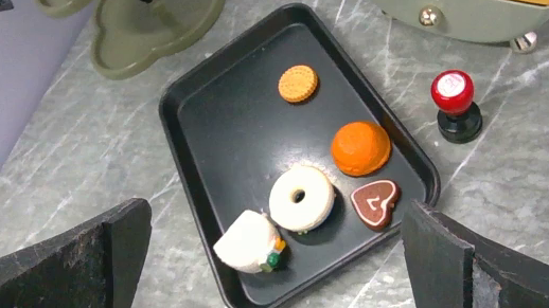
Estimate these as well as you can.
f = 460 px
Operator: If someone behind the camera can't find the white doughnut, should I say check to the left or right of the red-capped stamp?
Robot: left
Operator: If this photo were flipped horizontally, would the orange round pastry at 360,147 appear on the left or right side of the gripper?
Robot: left
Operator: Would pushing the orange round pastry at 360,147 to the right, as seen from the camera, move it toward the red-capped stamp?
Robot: yes
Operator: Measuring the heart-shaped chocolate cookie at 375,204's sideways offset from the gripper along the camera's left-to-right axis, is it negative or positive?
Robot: positive
